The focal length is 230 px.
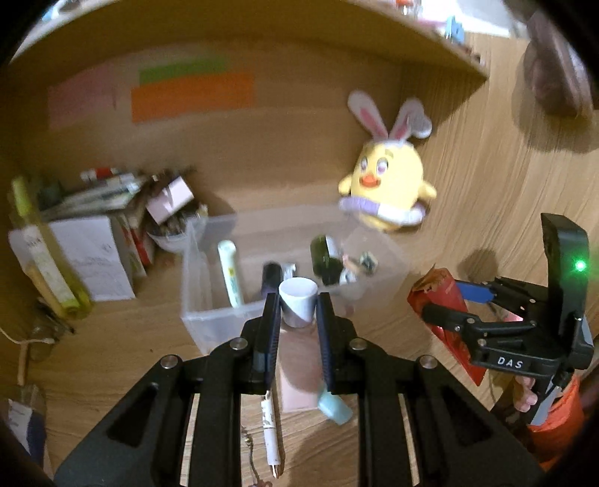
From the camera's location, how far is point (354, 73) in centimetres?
34.9

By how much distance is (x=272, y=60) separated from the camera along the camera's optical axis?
0.291 meters

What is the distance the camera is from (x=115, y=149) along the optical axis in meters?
0.264

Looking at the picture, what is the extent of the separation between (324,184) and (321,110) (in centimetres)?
16.1

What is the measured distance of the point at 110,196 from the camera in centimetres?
22.1

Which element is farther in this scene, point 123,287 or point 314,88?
point 314,88

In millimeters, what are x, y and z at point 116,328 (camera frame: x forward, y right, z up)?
(217, -242, -114)

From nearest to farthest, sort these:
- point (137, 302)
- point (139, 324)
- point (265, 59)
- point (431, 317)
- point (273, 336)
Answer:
point (273, 336) → point (431, 317) → point (139, 324) → point (137, 302) → point (265, 59)

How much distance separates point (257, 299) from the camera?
292 mm

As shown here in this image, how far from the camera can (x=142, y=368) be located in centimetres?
18.7

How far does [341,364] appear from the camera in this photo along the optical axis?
7.3 cm

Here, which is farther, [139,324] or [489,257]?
[489,257]

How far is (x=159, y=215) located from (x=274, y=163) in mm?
225

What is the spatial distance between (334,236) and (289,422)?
0.985 ft

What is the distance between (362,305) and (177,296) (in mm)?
245

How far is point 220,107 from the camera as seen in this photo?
31.1cm

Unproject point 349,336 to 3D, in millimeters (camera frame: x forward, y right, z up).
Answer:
(87, 21, -38)

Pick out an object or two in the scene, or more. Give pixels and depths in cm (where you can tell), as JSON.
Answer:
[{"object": "pale tube", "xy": [231, 277], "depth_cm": 21.3}, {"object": "pink sheet", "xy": [298, 371]}, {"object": "small white cup", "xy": [298, 302], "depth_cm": 11.5}, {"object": "wooden desk", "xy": [124, 337], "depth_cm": 21.0}, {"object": "white pen", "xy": [271, 435], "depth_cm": 15.0}]
